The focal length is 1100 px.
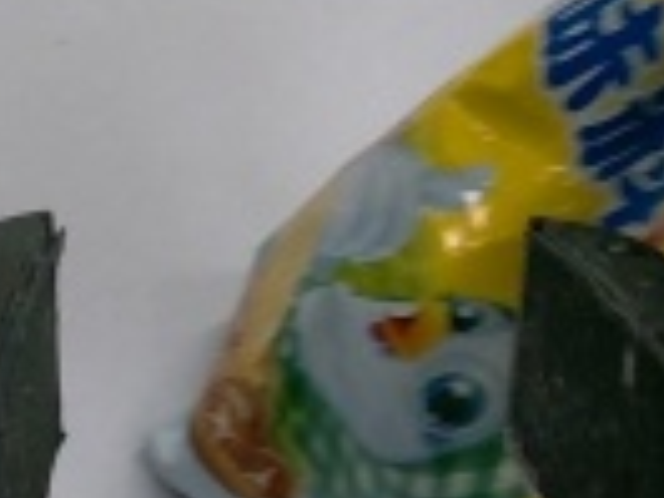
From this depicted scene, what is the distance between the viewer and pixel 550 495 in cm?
10.6

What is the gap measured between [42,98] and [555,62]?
0.140m

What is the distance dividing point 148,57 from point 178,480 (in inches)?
5.06

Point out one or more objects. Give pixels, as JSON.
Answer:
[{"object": "pouch", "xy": [510, 223]}]

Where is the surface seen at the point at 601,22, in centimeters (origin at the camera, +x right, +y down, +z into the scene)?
(4.2, -3.6, 18.2)

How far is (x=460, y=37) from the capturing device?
1.200 ft

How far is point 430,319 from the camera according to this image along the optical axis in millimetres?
181

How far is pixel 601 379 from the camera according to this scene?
0.096 meters

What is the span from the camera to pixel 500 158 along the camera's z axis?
0.188 m

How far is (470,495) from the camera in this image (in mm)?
174

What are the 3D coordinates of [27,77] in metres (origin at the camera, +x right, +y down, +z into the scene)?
(-0.079, -0.044, 0.274)

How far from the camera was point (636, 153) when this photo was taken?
0.177 metres

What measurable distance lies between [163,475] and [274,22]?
15.7 centimetres

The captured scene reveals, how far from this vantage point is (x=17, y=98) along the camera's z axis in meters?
0.270
